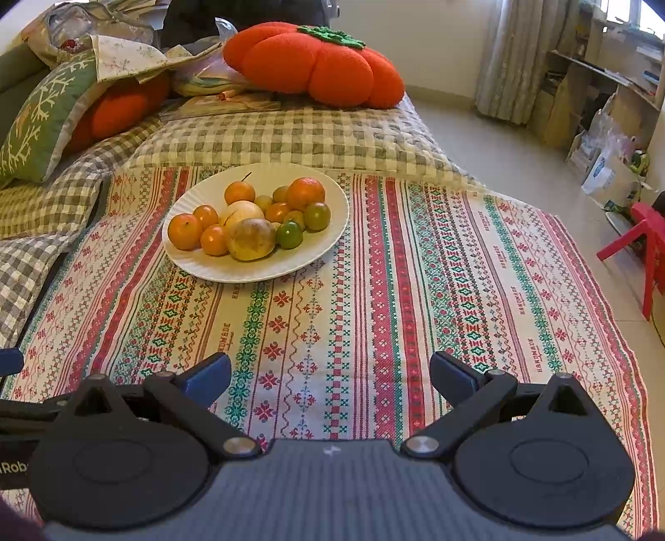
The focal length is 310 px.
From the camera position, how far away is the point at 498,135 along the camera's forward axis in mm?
1664

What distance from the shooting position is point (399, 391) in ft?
0.812

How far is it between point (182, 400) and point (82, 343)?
308 mm

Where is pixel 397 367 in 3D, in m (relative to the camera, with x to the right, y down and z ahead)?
(0.058, 0.086, 0.264)

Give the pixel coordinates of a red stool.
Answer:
[650, 223]

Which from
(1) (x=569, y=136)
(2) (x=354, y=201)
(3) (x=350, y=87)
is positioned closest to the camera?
(2) (x=354, y=201)

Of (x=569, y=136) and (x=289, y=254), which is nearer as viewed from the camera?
(x=289, y=254)

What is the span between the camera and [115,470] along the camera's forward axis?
0.125 feet

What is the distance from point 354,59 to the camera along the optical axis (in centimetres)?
45.0

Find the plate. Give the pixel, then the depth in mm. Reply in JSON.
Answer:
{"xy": [324, 241], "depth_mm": 313}

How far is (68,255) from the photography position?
0.336 meters

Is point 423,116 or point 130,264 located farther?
point 423,116

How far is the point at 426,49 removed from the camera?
5.615 ft

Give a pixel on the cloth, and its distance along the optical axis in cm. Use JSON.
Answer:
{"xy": [416, 312], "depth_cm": 30.5}

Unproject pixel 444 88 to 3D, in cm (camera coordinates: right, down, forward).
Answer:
(83.0, -135.5, 191.1)

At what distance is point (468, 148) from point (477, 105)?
70.7cm

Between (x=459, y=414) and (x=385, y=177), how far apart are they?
41.4 centimetres

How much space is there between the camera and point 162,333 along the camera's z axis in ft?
0.900

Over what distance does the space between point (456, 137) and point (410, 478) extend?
1.861 meters

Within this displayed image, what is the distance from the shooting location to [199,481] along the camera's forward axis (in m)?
0.041
